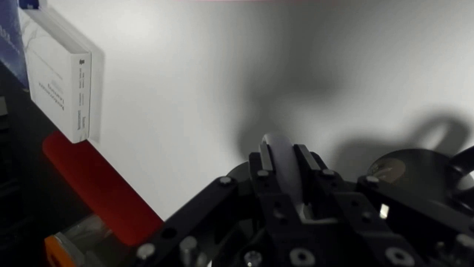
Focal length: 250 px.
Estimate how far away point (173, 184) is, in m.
0.480
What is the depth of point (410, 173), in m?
0.200
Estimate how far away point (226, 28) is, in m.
0.302
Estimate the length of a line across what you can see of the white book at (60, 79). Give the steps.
Physical size ≈ 26.1 cm
Endpoints: (52, 19), (70, 140)
Size in the image = √((70 - 52)² + (140 - 19)²) = 122 px
